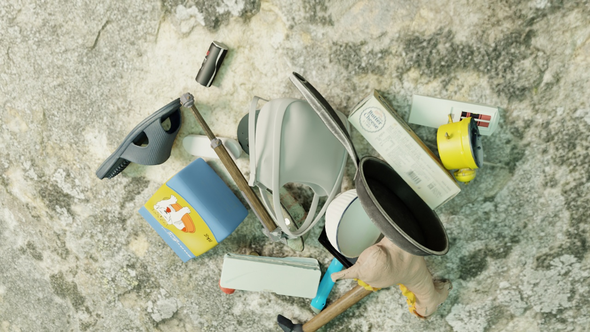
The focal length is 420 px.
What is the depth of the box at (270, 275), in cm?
85.0
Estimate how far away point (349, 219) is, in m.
0.69
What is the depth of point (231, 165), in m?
0.76
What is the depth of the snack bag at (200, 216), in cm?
86.1
